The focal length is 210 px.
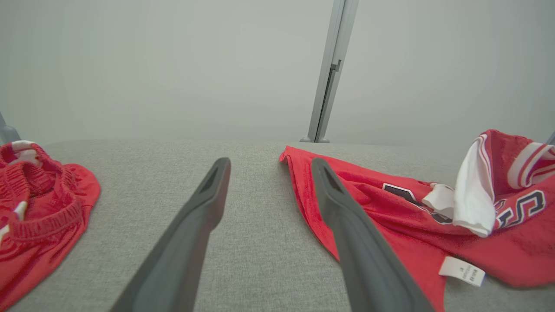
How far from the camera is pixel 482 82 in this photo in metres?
0.702

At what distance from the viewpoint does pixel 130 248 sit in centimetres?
19.3

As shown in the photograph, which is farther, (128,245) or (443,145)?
(443,145)

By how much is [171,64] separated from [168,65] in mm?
11

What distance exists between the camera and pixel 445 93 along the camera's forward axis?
0.715 meters

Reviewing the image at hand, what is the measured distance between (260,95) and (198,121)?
0.217 m

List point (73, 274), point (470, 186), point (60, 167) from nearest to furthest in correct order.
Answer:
point (73, 274) < point (470, 186) < point (60, 167)

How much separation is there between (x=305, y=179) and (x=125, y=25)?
0.628m

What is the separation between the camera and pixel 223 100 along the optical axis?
659 millimetres

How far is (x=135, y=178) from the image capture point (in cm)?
28.0

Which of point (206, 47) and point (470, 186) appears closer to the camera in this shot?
point (470, 186)

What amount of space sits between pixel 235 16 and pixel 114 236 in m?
0.565

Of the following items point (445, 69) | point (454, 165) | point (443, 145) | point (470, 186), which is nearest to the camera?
point (470, 186)

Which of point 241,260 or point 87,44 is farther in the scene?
point 87,44

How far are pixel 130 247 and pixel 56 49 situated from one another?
2.239 feet

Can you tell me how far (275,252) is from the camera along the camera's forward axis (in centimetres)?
20.4

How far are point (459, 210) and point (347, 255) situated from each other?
0.646 ft

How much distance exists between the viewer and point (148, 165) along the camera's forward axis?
0.312 meters

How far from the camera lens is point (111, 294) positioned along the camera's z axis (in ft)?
0.520

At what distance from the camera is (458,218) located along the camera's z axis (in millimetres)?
187

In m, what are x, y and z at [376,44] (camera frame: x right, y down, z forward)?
(0.299, -0.317, 0.622)

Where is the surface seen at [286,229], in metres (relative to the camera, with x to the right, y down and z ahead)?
(0.011, 0.085, 0.228)

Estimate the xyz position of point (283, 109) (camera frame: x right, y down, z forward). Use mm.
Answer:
(23, -135, 692)
